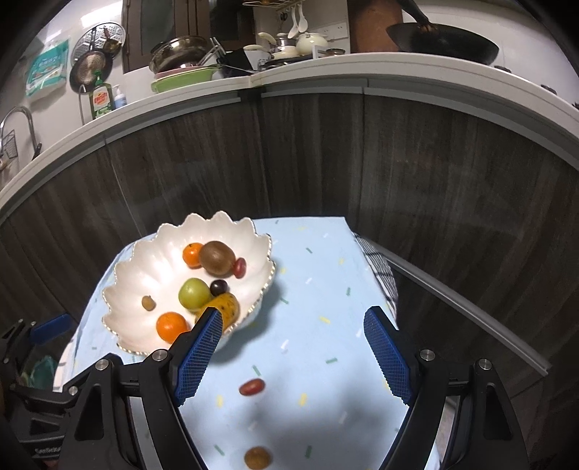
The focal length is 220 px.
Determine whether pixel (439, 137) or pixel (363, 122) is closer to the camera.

pixel (439, 137)

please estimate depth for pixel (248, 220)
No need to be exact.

362 mm

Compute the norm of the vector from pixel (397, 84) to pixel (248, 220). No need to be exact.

338 mm

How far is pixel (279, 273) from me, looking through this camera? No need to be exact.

360 mm

